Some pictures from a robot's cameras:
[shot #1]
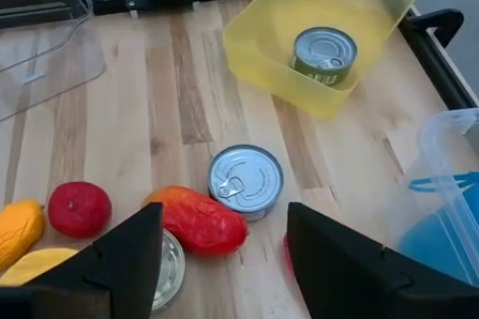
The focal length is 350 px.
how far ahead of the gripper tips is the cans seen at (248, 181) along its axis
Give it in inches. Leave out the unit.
10.6

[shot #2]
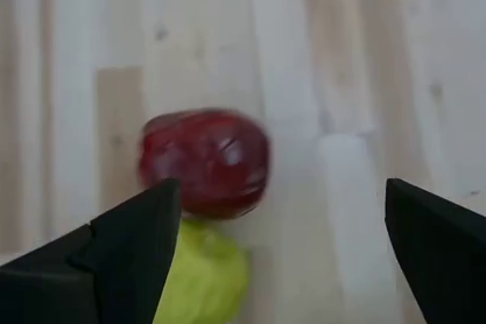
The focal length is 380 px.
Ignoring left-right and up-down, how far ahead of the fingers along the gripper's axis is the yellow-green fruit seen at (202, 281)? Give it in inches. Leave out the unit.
3.2

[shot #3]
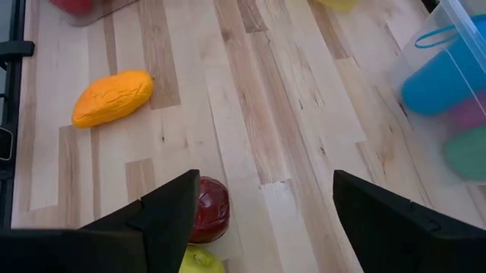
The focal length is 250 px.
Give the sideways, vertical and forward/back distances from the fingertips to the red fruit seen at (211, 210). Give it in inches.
1.8 left, 4.3 down and 4.8 forward

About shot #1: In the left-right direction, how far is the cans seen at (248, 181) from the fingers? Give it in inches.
2.0 right

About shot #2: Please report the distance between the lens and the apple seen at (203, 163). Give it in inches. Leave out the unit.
9.1

